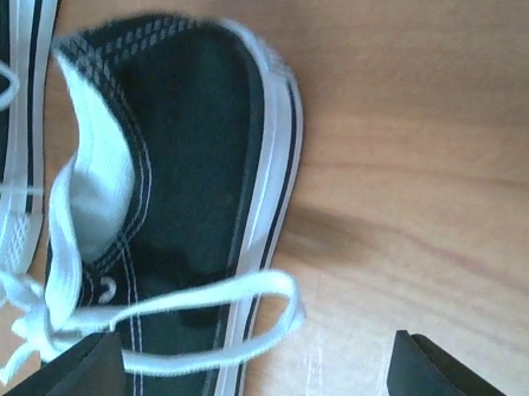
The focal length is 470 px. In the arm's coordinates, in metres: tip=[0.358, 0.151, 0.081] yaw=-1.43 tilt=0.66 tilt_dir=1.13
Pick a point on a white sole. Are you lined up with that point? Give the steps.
White sole: pixel (282, 129)
Where the gripper would land if lowered vertically: (371, 278)
Error right in the picture: about -0.025 m
Error up in the picture: about 0.048 m
Picture right, in the arm's axes = (cos(yaw), sin(yaw)) = (cos(-1.43), sin(-1.43)) = (0.140, -0.990)
Picture up, in the arm's axes = (-sin(yaw), cos(yaw)) = (0.990, 0.140)
Move = error right * picture right + error up * picture up = -0.025 * (0.140, -0.990) + 0.048 * (0.990, 0.140) = (0.044, 0.031) m
Goal = tip + move = (0.358, 0.151) + (0.044, 0.031) = (0.402, 0.182) m
Length of the move = sqrt(0.044^2 + 0.031^2) = 0.054 m
Lined up (within 0.02 m)? 0.054 >= 0.02, so no
